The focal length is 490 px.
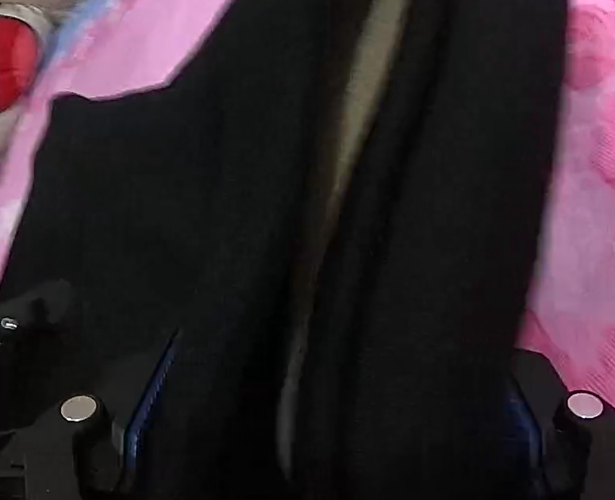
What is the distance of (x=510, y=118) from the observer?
0.351 ft

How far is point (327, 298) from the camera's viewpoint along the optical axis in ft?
0.35

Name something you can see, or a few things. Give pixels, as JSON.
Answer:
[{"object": "pants", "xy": [247, 211]}]

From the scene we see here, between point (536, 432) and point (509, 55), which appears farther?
point (509, 55)

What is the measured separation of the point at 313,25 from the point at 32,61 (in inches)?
35.48

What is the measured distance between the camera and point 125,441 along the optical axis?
7.8 centimetres

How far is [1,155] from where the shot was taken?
792 mm

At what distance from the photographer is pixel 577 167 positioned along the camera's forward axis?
11.2 centimetres

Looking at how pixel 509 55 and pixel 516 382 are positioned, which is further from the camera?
pixel 509 55

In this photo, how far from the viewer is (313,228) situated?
114 millimetres

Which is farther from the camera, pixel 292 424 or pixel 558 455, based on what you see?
pixel 292 424

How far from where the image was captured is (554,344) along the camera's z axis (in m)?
0.10

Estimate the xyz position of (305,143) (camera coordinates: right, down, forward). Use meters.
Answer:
(-0.001, -0.026, 0.117)

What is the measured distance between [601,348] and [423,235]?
0.164 ft

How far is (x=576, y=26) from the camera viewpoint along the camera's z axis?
12.2 cm

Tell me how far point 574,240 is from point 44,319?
219mm

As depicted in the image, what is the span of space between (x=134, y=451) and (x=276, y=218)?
0.197ft

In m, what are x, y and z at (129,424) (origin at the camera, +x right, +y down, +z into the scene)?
(-0.032, 0.033, 0.082)
